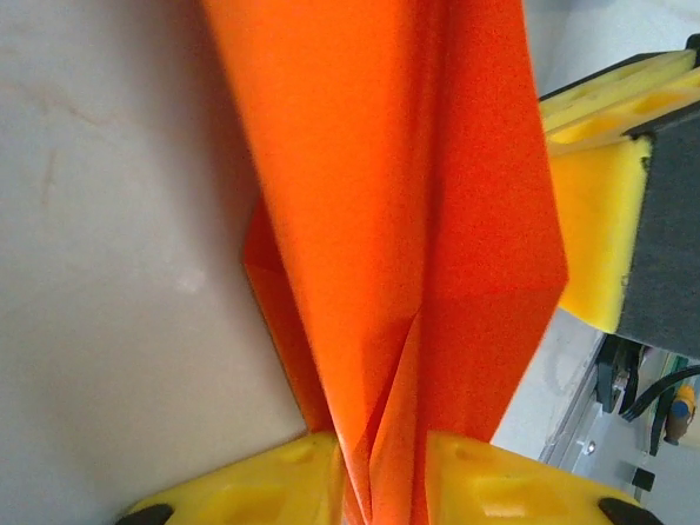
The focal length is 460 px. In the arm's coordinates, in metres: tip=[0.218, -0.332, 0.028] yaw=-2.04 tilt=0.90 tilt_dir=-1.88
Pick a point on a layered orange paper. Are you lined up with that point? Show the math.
Layered orange paper: at (404, 258)
Spot straight below the gripper: (384, 454)
Error right in the image: about 0.003 m
Error up in the image: about 0.041 m
Image right, in the arm's axes = (cos(yaw), sin(yaw)) = (cos(-2.04), sin(-2.04)) = (-0.452, -0.892)
Image up, in the arm's axes = (-sin(yaw), cos(yaw)) = (0.892, -0.452)
Move = error right * image right + error up * image up = 0.003 * (-0.452, -0.892) + 0.041 * (0.892, -0.452) = (0.035, -0.021) m
Target = tip + move = (0.218, -0.332) + (0.035, -0.021) = (0.253, -0.353) m
Distance to move = sqrt(0.035^2 + (-0.021)^2) = 0.041 m
Lined up (within 0.02 m)? 0.041 >= 0.02, so no
